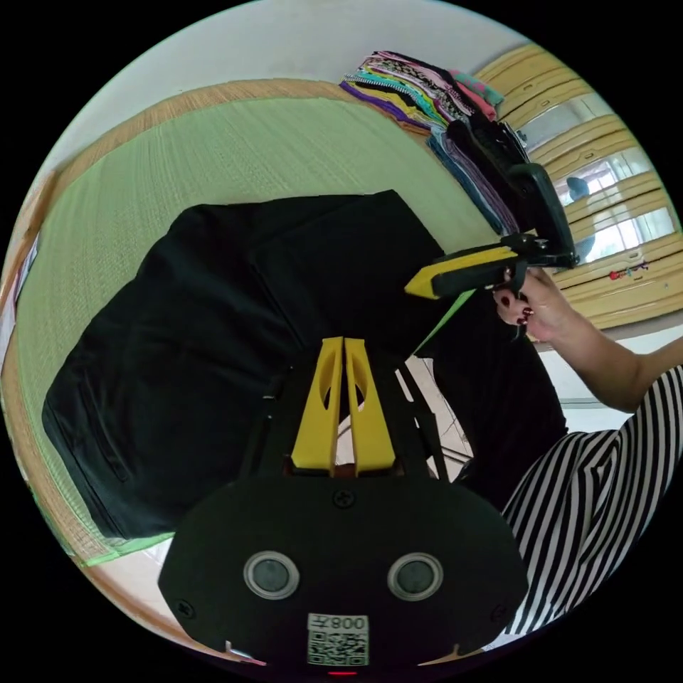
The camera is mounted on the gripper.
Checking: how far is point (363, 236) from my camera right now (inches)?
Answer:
11.5
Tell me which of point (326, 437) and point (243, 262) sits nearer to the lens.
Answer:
point (326, 437)
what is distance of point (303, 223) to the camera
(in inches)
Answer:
10.4
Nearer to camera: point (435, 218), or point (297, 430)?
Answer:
point (297, 430)
